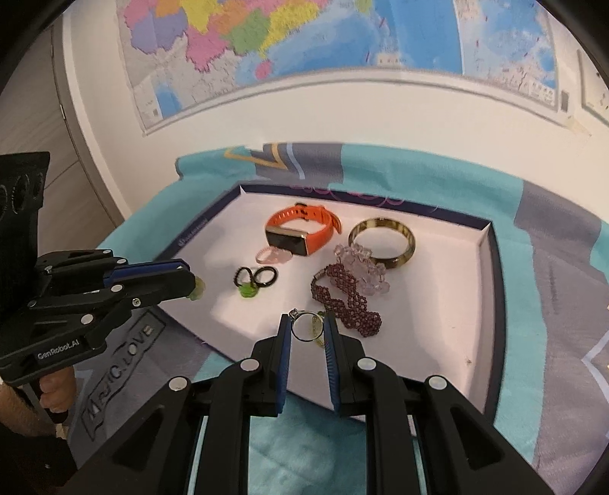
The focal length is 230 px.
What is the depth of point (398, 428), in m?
0.049
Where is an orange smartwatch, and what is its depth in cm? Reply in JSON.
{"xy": [300, 236], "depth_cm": 19.6}
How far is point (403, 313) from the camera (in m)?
0.155
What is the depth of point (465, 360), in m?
0.119
